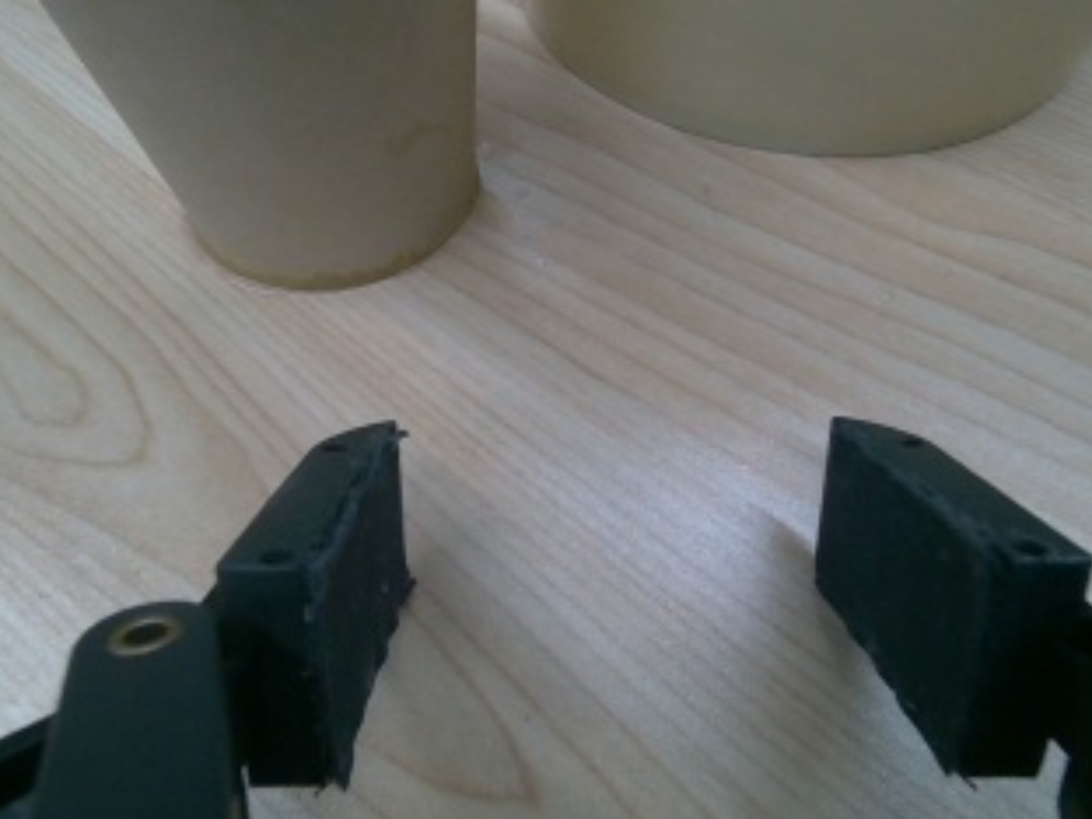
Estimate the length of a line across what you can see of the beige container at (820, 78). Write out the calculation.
Actual size: about 9.6 cm
Edge pixels: (586, 77), (1065, 77)
Size in the image = 1065 - 586 = 479 px
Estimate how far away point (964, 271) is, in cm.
13.6
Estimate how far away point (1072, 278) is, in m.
0.14
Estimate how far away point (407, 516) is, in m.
0.11
